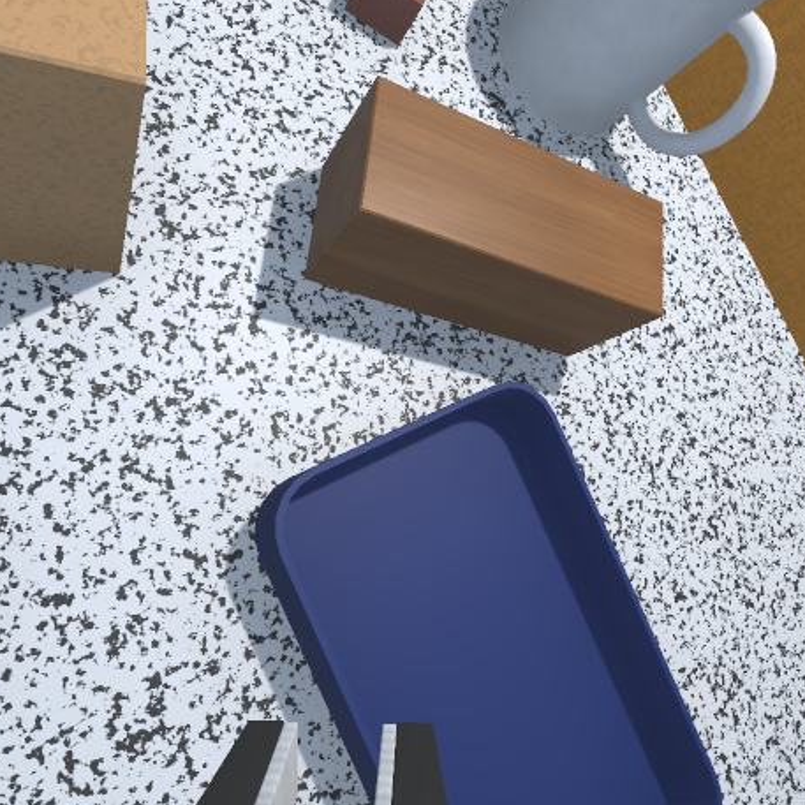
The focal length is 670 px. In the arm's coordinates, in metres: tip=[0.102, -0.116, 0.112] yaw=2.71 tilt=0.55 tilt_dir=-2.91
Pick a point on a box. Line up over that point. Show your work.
Box: at (4, 122)
Going straight down, the gripper lands at: (198, 651)
Gap right in the picture ≈ -0.059 m
Gap up in the picture ≈ 0.112 m
Picture right, in the arm's axes = (cos(yaw), sin(yaw)) = (cos(2.71), sin(2.71)) = (-0.908, 0.418)
Picture up, in the arm's axes = (-sin(yaw), cos(yaw)) = (-0.418, -0.908)
Move = gap right × picture right + gap up × picture up = -0.059 × (-0.908, 0.418) + 0.112 × (-0.418, -0.908) = (0.007, -0.126) m
New position = tip + move = (0.102, -0.116) + (0.007, -0.126) = (0.109, -0.242) m
Distance to move = √(0.007² + (-0.126)²) = 0.126 m
Lined up already (within 0.02 m)? 0.126 ≥ 0.02, so no
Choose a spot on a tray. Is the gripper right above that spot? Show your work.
Tray: at (487, 626)
Going straight down, the gripper lands at: (198, 651)
Gap right in the picture ≈ 0.099 m
Gap up in the picture ≈ 0.006 m
Picture right, in the arm's axes = (cos(yaw), sin(yaw)) = (cos(2.71), sin(2.71)) = (-0.908, 0.418)
Picture up, in the arm's axes = (-sin(yaw), cos(yaw)) = (-0.418, -0.908)
Move = gap right × picture right + gap up × picture up = 0.099 × (-0.908, 0.418) + 0.006 × (-0.418, -0.908) = (-0.092, 0.036) m
New position = tip + move = (0.102, -0.116) + (-0.092, 0.036) = (0.010, -0.080) m
Distance to move = √((-0.092)² + 0.036²) = 0.099 m
Lined up (within 0.02 m)? 0.099 ≥ 0.02, so no
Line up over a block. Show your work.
Block: at (483, 228)
Going straight down, the gripper lands at: (198, 651)
Gap right in the picture ≈ 0.066 m
Gap up in the picture ≈ 0.129 m
Picture right, in the arm's axes = (cos(yaw), sin(yaw)) = (cos(2.71), sin(2.71)) = (-0.908, 0.418)
Picture up, in the arm's axes = (-sin(yaw), cos(yaw)) = (-0.418, -0.908)
Move = gap right × picture right + gap up × picture up = 0.066 × (-0.908, 0.418) + 0.129 × (-0.418, -0.908) = (-0.114, -0.090) m
New position = tip + move = (0.102, -0.116) + (-0.114, -0.090) = (-0.012, -0.206) m
Distance to move = √((-0.114)² + (-0.090)²) = 0.145 m
Lined up already (within 0.02 m)? 0.145 ≥ 0.02, so no
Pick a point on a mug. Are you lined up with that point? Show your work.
Mug: at (627, 55)
Going straight down, the gripper lands at: (198, 651)
Gap right in the picture ≈ 0.136 m
Gap up in the picture ≈ 0.226 m
Picture right, in the arm's axes = (cos(yaw), sin(yaw)) = (cos(2.71), sin(2.71)) = (-0.908, 0.418)
Picture up, in the arm's axes = (-sin(yaw), cos(yaw)) = (-0.418, -0.908)
Move = gap right × picture right + gap up × picture up = 0.136 × (-0.908, 0.418) + 0.226 × (-0.418, -0.908) = (-0.218, -0.148) m
New position = tip + move = (0.102, -0.116) + (-0.218, -0.148) = (-0.116, -0.264) m
Distance to move = √((-0.218)² + (-0.148)²) = 0.263 m
Lined up (within 0.02 m)? 0.263 ≥ 0.02, so no
